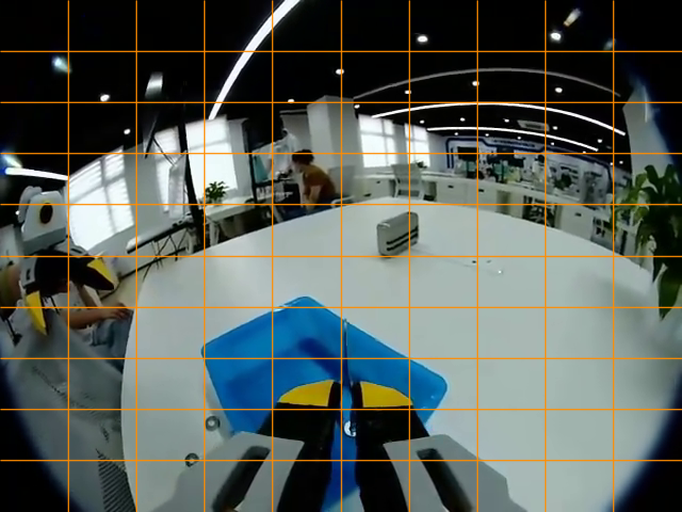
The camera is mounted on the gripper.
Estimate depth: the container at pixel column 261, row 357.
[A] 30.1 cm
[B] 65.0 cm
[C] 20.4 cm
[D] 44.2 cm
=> [C]
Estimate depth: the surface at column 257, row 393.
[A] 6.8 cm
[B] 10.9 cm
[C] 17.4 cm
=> [C]
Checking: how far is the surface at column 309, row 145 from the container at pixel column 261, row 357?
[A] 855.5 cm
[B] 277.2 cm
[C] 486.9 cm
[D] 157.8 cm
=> [C]
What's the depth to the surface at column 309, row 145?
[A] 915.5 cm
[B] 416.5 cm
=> [B]
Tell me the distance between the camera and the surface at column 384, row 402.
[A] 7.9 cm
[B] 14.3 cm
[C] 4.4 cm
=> [A]
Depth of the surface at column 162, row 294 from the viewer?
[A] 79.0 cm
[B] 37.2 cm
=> [B]
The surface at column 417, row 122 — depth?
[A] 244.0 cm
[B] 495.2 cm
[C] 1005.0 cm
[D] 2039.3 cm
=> [B]
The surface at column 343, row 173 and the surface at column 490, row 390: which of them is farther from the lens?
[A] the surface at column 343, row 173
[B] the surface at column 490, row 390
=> [A]
